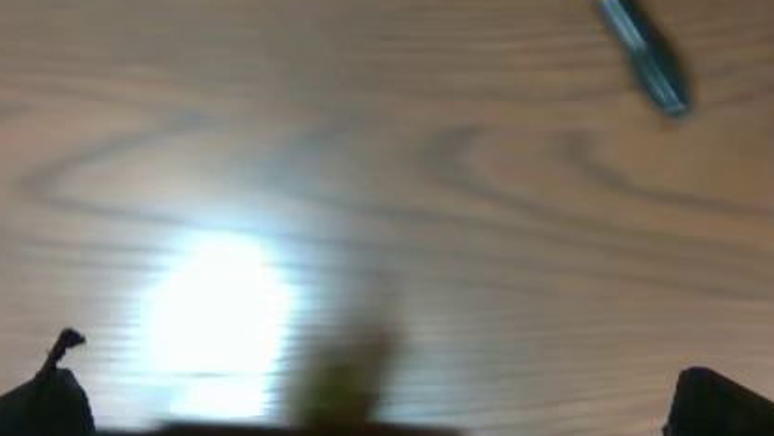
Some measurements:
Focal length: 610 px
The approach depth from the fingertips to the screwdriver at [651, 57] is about 24cm.
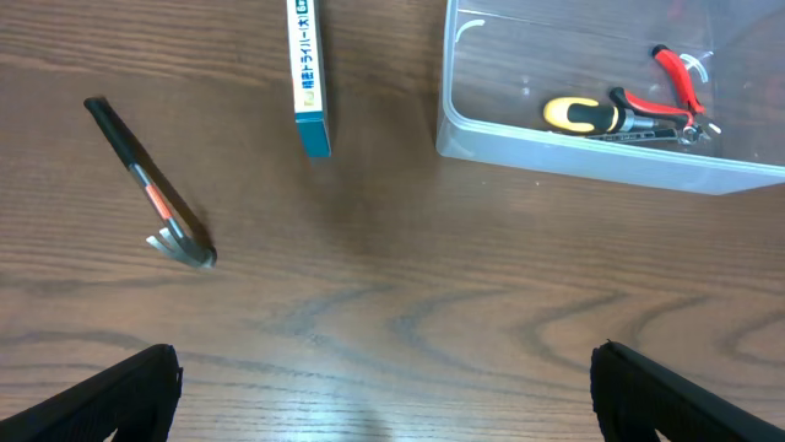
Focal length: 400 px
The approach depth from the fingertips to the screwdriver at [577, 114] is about 30cm.
